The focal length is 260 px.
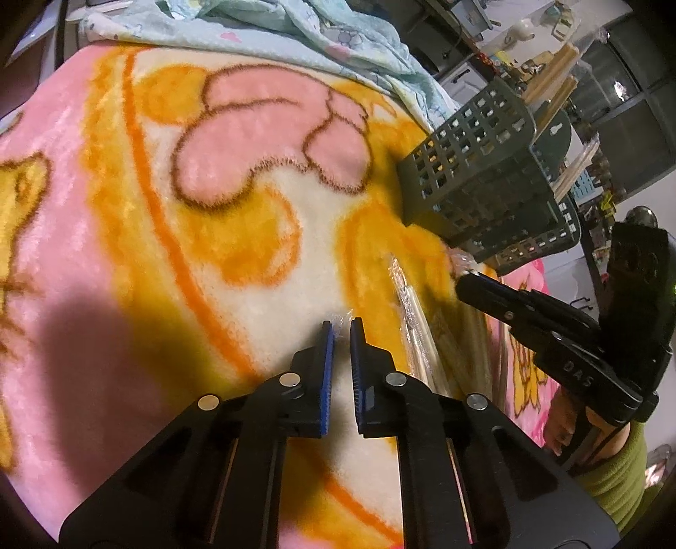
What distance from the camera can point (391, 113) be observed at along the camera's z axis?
0.807 feet

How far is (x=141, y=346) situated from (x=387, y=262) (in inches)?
5.49

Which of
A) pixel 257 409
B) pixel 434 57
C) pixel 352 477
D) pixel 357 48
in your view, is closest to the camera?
pixel 257 409

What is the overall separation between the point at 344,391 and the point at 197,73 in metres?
0.221

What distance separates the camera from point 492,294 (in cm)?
13.7

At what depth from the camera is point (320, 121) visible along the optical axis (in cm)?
17.3

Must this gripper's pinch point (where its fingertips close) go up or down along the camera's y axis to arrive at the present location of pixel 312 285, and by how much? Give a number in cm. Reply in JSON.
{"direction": "up", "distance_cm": 2.7}

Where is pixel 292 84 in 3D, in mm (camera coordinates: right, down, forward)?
(-37, -151, 173)

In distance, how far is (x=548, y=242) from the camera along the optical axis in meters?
0.198

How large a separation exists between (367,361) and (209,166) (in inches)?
4.57

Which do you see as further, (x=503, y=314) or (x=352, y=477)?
(x=503, y=314)

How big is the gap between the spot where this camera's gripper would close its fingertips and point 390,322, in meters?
0.034

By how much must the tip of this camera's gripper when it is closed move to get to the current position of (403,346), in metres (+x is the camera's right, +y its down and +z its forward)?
(0.039, 0.011, 0.014)

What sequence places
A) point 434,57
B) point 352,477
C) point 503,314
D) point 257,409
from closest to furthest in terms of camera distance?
point 257,409 → point 352,477 → point 503,314 → point 434,57

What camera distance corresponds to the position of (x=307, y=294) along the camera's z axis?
0.401 ft

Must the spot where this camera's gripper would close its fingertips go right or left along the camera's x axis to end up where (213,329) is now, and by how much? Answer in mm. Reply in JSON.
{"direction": "left", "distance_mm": 49}

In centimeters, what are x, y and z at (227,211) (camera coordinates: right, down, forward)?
(-5.2, -2.7, 11.2)

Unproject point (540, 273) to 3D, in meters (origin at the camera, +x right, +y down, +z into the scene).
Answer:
(0.385, 0.010, 0.385)

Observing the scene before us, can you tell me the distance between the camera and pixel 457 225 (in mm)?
191

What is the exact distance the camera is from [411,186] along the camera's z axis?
190 mm

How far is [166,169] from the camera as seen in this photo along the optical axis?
99 mm

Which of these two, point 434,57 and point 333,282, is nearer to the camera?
point 333,282

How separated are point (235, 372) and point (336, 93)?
0.234 metres

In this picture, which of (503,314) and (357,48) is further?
(357,48)

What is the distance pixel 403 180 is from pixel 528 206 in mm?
104

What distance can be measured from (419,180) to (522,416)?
29.8 cm

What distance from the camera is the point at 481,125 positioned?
0.137 meters
